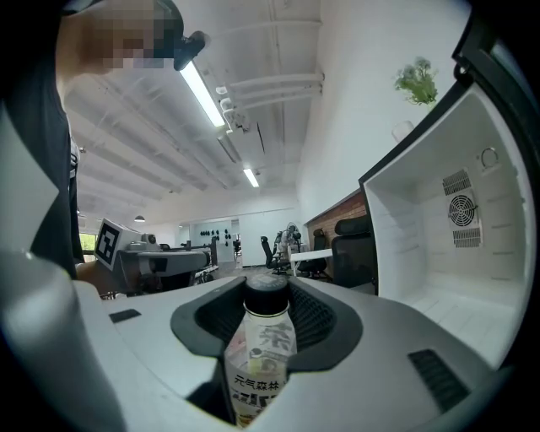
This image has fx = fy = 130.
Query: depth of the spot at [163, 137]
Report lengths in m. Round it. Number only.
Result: 2.0
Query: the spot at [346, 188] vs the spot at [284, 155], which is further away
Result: spot at [284, 155]
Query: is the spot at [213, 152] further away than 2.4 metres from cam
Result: Yes
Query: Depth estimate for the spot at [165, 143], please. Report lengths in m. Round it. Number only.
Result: 2.5
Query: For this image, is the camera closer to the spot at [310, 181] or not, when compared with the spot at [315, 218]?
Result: Yes
